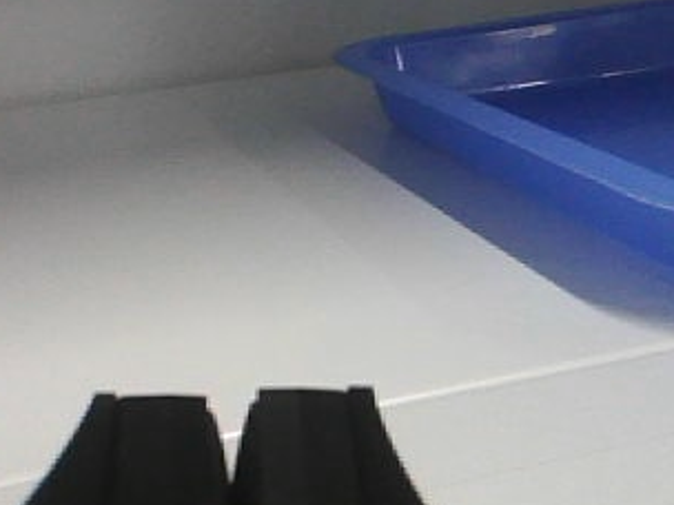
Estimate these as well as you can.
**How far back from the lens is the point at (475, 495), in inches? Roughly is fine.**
I'd estimate 8 inches.

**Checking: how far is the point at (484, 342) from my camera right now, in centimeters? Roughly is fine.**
It's about 26 centimeters away.

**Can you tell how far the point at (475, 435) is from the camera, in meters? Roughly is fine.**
It's roughly 0.22 meters from the lens.

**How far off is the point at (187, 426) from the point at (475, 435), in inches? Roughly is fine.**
My estimate is 5 inches.

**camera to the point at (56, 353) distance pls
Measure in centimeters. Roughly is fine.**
It's about 27 centimeters away.

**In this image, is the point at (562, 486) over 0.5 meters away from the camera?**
no

